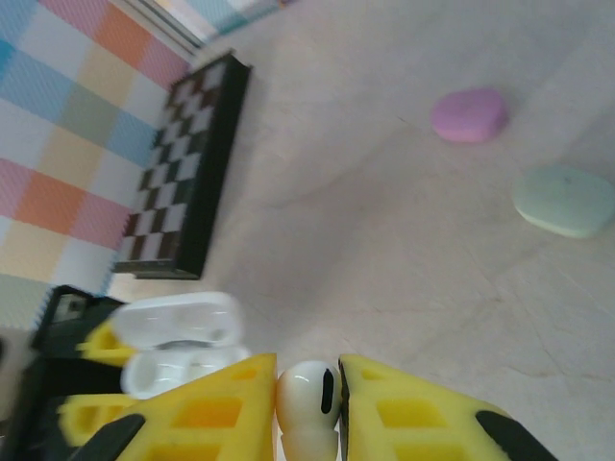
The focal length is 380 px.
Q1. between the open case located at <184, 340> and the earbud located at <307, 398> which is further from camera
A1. The open case is deeper.

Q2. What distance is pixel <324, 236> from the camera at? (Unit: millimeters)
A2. 396 mm from the camera.

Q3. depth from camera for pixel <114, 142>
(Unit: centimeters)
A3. 72.5 cm or so.

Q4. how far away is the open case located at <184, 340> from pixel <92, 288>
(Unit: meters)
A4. That's roughly 0.659 m.

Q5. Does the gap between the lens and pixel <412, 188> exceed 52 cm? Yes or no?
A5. No.

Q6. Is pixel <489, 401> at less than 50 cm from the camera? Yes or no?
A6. Yes.

